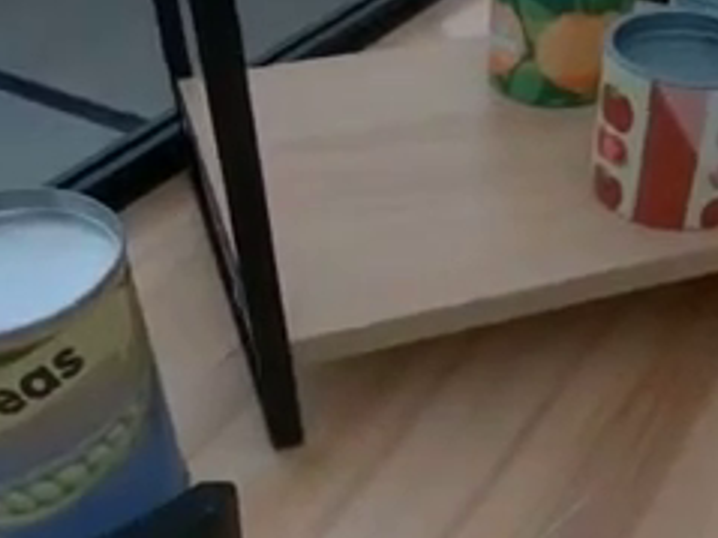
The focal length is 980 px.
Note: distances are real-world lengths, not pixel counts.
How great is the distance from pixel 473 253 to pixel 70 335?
0.481 ft

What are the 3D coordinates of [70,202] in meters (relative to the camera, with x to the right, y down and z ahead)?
(-0.078, -0.017, 0.281)

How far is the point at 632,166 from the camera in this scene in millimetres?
341

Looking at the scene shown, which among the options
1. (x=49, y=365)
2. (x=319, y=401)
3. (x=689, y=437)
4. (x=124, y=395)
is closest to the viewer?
(x=49, y=365)

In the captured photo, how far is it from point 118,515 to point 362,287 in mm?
107

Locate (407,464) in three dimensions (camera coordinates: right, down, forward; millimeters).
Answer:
(16, 65, 319)

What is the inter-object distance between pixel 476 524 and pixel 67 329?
0.441ft

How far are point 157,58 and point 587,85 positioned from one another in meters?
2.30

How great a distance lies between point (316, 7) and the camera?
2.82 m

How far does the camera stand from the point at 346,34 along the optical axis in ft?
1.88

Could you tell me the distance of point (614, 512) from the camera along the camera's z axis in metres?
0.29

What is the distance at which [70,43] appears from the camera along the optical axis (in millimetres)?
2705

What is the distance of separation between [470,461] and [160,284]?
0.16 meters

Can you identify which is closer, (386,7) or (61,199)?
(61,199)

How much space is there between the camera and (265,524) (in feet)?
1.00

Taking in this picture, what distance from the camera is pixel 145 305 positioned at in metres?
0.40

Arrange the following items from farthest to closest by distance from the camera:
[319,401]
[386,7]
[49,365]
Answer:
[386,7]
[319,401]
[49,365]

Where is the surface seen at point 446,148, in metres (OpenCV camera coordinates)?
(0.036, -0.048, 0.402)

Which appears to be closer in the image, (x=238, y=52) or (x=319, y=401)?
(x=238, y=52)

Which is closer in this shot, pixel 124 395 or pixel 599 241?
pixel 124 395

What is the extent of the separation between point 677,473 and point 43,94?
2.36 metres

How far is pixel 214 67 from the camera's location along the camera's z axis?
25.5 centimetres

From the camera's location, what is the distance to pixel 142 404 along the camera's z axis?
27.9 centimetres
